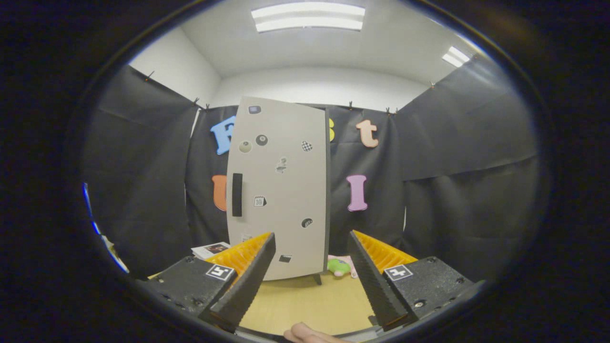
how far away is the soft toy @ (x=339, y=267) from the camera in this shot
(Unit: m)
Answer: It's about 0.699 m away.
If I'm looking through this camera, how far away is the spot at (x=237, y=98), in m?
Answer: I'd estimate 1.554 m.
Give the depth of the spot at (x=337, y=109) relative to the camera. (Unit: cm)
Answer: 129.6 cm.
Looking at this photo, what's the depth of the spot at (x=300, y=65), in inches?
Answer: The depth is 65.2 in.
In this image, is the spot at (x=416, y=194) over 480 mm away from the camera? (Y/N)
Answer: Y
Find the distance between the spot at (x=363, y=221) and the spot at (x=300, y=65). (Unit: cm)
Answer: ~235.8 cm
